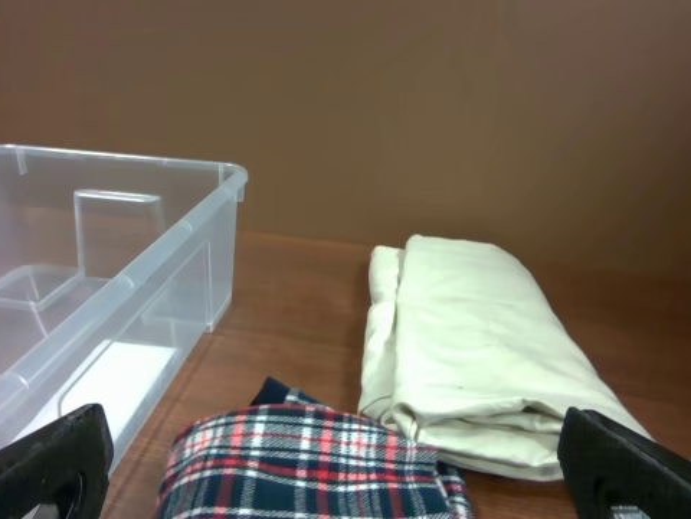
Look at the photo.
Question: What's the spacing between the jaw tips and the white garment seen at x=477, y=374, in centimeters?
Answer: 25.5 centimeters

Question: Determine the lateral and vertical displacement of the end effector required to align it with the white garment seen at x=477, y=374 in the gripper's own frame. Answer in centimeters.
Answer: 9.0 centimeters right / 13.9 centimeters down

